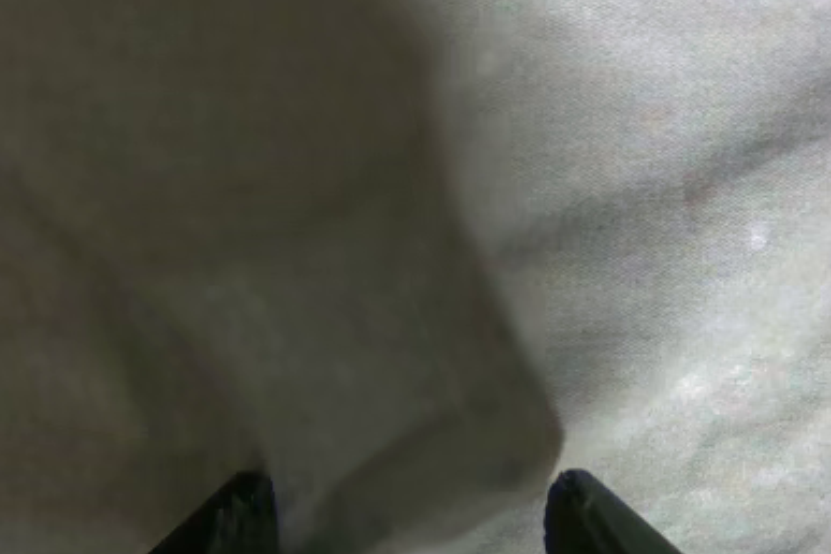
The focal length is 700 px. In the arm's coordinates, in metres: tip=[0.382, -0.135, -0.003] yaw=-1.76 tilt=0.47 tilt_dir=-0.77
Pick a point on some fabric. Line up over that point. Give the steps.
Fabric: pixel (138, 108)
Spot straight below the gripper: (395, 488)
Offset right in the picture ~ -0.034 m
Offset up in the picture ~ 0.052 m
Picture right, in the arm's axes = (cos(yaw), sin(yaw)) = (cos(-1.76), sin(-1.76)) = (-0.188, -0.982)
Picture up, in the arm's axes = (-sin(yaw), cos(yaw)) = (0.982, -0.188)
Move = offset right * picture right + offset up * picture up = -0.034 * (-0.188, -0.982) + 0.052 * (0.982, -0.188) = (0.057, 0.024) m
New position = tip + move = (0.382, -0.135) + (0.057, 0.024) = (0.439, -0.111) m
Distance to move = sqrt(0.057**2 + 0.024**2) = 0.062 m
Lined up before the move (within 0.02 m)? 0.062 >= 0.02, so no
